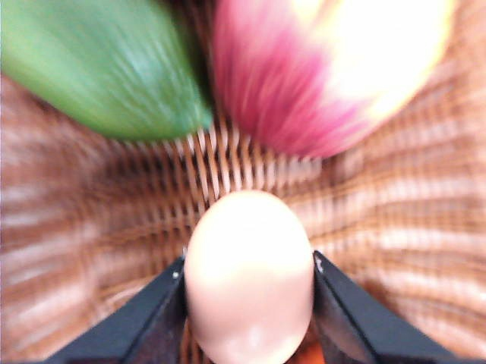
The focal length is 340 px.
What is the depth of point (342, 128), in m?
0.115
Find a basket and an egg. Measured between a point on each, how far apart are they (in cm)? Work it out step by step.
Basket: pixel (100, 211), depth ≈ 16.1 cm
Egg: pixel (248, 265), depth ≈ 10.2 cm
Gap across the image ≈ 7.0 cm
Depth gap = 16.1 - 10.2 = 5.9 cm
Straight-line distance = √(gap across the image² + depth gap²) = √(7.0² + 5.9²) = 9.2 cm
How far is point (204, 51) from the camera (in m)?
0.136
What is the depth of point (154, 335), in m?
0.082
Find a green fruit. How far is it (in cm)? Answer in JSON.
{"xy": [117, 64], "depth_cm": 11.3}
